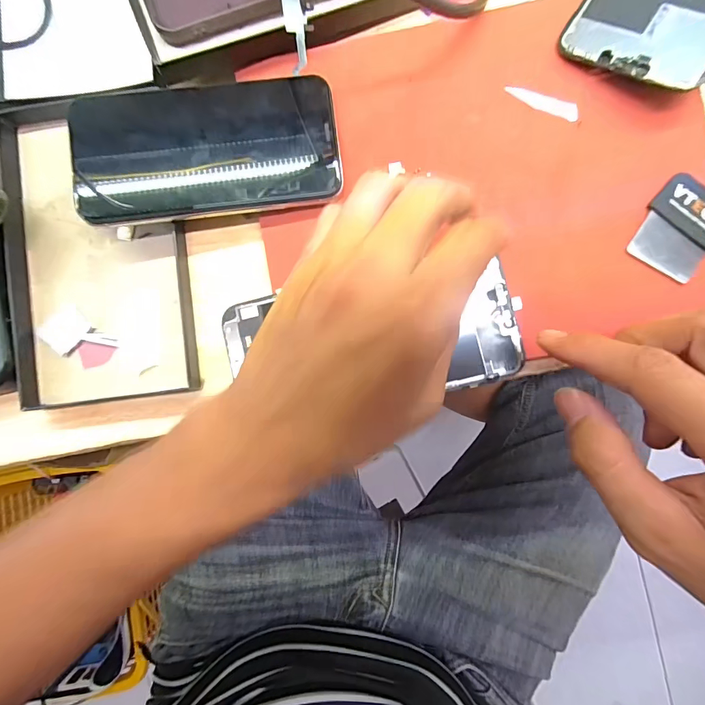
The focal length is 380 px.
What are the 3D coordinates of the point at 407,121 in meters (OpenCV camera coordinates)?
(0.031, -0.132, 0.219)

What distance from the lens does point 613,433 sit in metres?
0.154

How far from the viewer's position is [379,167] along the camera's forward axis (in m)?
0.217

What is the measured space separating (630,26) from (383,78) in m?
0.130

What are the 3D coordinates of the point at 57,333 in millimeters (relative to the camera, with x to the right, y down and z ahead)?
(-174, -11, 227)

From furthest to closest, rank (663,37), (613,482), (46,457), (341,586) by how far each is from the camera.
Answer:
1. (341,586)
2. (46,457)
3. (663,37)
4. (613,482)

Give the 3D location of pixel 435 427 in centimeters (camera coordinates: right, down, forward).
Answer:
(18.5, 16.8, 85.8)

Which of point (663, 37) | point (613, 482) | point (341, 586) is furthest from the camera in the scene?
point (341, 586)

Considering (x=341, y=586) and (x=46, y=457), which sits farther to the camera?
(x=341, y=586)

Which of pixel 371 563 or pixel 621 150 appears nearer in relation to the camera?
pixel 621 150

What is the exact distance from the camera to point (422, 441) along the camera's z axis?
0.861 meters

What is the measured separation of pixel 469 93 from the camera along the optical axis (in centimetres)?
21.6

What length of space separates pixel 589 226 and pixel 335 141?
0.145 meters

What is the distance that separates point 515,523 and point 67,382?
15.64 inches

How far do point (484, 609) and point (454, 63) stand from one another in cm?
42.9

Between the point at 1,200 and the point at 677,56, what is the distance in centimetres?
35.6

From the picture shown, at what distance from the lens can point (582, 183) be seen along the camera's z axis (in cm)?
20.8

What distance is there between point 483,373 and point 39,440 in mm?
263

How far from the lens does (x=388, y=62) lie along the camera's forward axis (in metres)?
0.219

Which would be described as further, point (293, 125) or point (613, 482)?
point (293, 125)

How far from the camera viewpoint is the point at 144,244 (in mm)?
227

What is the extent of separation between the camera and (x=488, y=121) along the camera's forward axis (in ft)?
0.704

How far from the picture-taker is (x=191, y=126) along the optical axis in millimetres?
203
